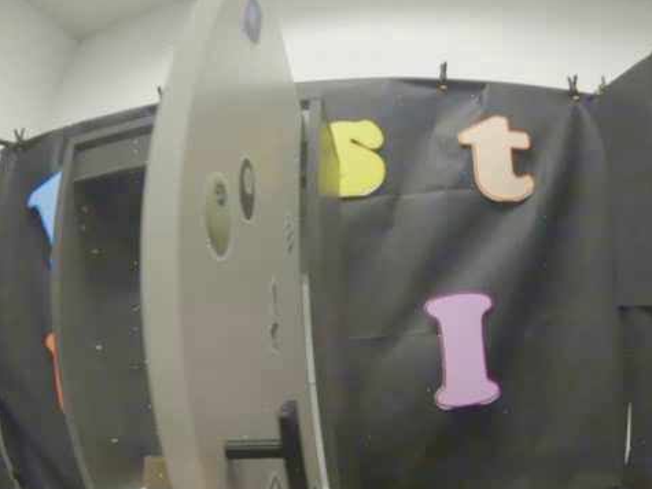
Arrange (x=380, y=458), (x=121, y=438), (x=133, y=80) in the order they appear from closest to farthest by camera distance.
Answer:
1. (x=121, y=438)
2. (x=380, y=458)
3. (x=133, y=80)

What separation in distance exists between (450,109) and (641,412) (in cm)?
104.1

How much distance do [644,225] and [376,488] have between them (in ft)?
3.262

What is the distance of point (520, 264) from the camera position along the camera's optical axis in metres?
0.997

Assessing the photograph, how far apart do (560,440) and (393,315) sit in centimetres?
56.0

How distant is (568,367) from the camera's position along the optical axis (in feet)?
2.996

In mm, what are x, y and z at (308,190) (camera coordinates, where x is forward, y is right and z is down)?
(538, -23, -76)

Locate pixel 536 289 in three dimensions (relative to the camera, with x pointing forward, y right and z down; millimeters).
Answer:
(991, 509, 112)

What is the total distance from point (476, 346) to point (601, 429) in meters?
0.418

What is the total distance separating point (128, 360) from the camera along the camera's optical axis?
67.6 centimetres

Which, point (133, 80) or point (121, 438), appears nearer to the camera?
point (121, 438)

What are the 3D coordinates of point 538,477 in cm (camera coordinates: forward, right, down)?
(86.0, 51.7, 65.5)

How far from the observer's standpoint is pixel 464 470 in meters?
0.911

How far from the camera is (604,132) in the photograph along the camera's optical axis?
39.18 inches

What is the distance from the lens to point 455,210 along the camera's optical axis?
1.070 m

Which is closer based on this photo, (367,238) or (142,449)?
(142,449)

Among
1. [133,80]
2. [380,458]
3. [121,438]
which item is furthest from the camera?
[133,80]

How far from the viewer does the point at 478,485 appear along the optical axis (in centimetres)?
89.4

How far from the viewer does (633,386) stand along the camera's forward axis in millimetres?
829

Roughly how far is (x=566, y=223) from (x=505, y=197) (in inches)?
6.86

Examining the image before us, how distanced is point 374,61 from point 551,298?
92.6 cm

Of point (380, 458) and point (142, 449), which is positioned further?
point (380, 458)

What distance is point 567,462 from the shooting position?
850 mm
